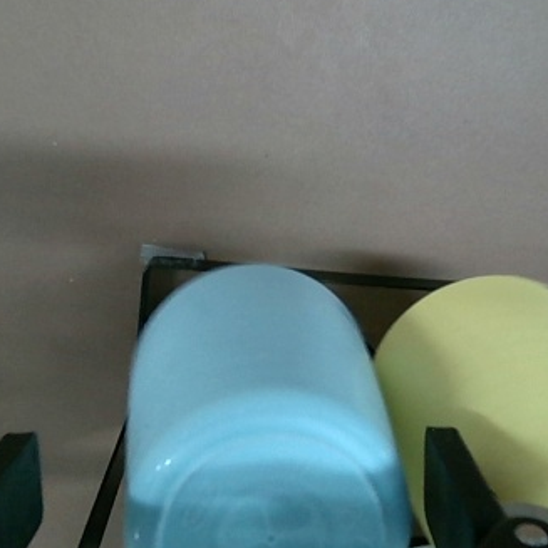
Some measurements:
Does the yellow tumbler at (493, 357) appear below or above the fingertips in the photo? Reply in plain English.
In the photo, the yellow tumbler at (493, 357) is above the fingertips.
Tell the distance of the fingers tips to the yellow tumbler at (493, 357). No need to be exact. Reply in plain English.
The gap from the gripper tips to the yellow tumbler at (493, 357) is around 0.07 m.
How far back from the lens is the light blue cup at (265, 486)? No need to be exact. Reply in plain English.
The photo places the light blue cup at (265, 486) at a depth of 0.14 m.
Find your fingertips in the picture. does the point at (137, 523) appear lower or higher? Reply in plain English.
In the picture, the point at (137, 523) appears lower than the fingertips.
